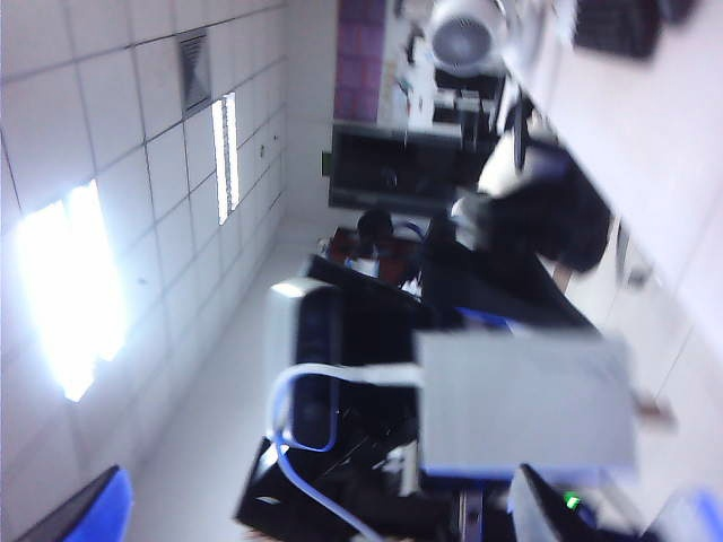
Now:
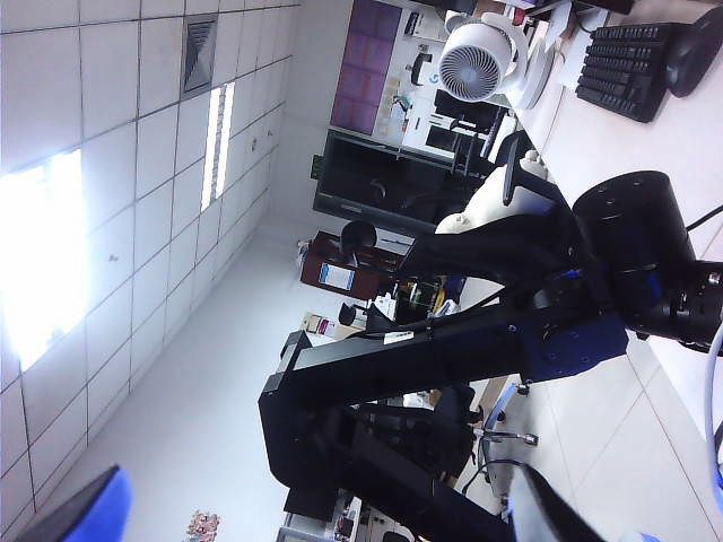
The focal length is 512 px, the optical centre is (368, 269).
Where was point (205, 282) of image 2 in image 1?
[234, 293]
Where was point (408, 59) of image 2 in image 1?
[401, 40]
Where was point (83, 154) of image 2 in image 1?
[98, 184]
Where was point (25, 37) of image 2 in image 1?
[25, 80]
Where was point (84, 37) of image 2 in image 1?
[82, 72]
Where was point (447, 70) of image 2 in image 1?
[441, 44]
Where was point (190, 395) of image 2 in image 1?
[235, 404]
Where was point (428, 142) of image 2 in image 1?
[434, 119]
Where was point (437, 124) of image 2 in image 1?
[440, 99]
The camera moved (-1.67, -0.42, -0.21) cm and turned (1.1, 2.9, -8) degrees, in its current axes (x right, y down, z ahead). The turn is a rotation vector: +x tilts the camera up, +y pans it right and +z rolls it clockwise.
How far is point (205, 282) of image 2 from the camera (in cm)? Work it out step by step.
Match in image 1: (234, 293)
Lens distortion: small
Corrected for the turn = (234, 293) rotated by (-1.1, -2.9, 8) degrees = (203, 282)
Shift in x = 203 - 205 = -2 px, too small to triangulate
Estimated depth ≈ 510.1 cm
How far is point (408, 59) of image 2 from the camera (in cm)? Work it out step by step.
Match in image 1: (401, 40)
Lens distortion: small
Corrected for the turn = (401, 40) rotated by (-1.1, -2.9, 8) degrees = (405, 57)
Shift in x = 405 - 408 = -3 px, too small to triangulate
Estimated depth ≈ 543.7 cm
